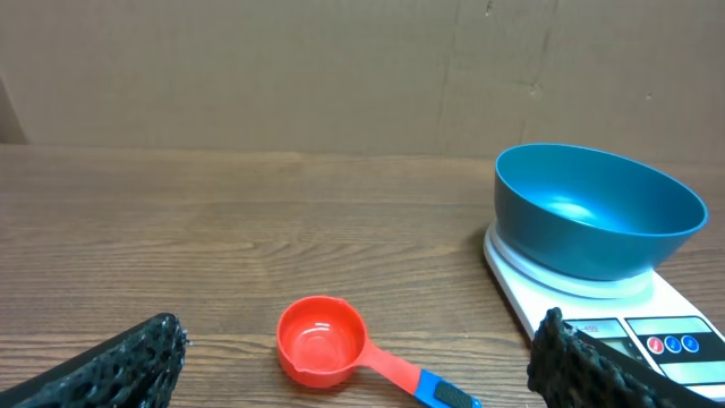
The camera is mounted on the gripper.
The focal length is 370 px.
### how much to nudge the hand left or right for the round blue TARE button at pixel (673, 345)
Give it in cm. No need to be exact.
My estimate is 24 cm to the right.

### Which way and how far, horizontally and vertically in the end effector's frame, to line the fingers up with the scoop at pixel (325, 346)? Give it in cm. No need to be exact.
Move 3 cm to the left and 15 cm down.

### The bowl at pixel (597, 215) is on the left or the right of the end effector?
Pretty sure it's right.

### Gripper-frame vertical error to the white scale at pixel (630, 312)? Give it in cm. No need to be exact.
Move the gripper 14 cm down.

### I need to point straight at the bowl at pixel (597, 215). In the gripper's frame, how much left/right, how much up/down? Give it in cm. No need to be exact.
Aligning the claw with the bowl at pixel (597, 215) in the end effector's frame takes 25 cm to the right and 11 cm down.

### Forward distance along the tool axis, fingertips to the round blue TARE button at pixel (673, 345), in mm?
Roughly 134 mm ahead of the tips.

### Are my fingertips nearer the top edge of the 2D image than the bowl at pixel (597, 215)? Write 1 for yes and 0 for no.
0.

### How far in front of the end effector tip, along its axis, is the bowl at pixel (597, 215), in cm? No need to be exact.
Approx. 27 cm.

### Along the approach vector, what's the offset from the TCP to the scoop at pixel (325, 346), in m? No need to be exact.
About 0.13 m along the axis.

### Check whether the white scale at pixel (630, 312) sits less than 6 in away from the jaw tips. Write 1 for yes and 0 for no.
0

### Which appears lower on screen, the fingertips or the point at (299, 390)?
The point at (299, 390) is lower in the frame.

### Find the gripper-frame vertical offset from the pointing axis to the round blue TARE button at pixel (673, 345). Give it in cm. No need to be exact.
It's 15 cm down in the gripper's frame.

